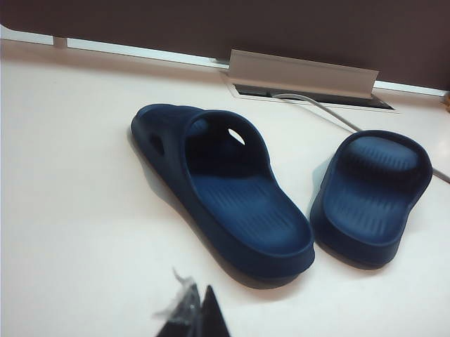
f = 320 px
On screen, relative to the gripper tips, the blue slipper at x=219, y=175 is higher.
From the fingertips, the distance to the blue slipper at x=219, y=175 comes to 24 centimeters.
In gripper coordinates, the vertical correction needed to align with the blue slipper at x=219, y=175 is 9 centimeters down.
